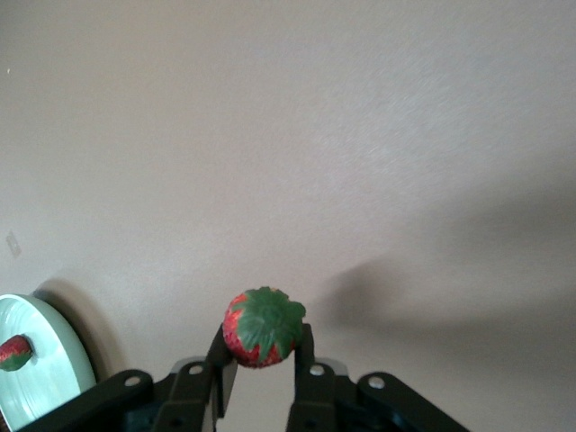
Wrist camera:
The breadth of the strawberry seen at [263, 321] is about 31 mm.
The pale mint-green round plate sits 369 mm from the camera.
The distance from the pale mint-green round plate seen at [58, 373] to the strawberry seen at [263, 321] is 359 mm.
